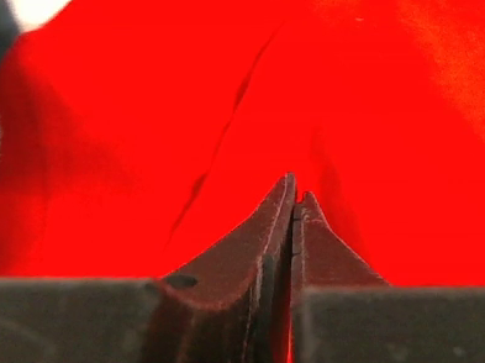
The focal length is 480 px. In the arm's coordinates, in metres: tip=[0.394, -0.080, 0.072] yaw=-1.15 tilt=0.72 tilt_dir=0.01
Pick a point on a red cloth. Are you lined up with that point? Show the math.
Red cloth: at (448, 30)
Going straight down, the gripper lands at: (257, 161)
Offset right in the picture ~ 0.087 m
Offset up in the picture ~ 0.051 m
Picture right, in the arm's axes = (cos(yaw), sin(yaw)) = (cos(-1.15), sin(-1.15)) = (0.408, -0.913)
Picture up, in the arm's axes = (-sin(yaw), cos(yaw)) = (0.913, 0.408)
Move = offset right * picture right + offset up * picture up = 0.087 * (0.408, -0.913) + 0.051 * (0.913, 0.408) = (0.082, -0.059) m
Target = tip + move = (0.394, -0.080) + (0.082, -0.059) = (0.476, -0.139) m
Length of the move = sqrt(0.082**2 + (-0.059)**2) = 0.101 m
Lined up (within 0.02 m)? 0.101 >= 0.02, so no
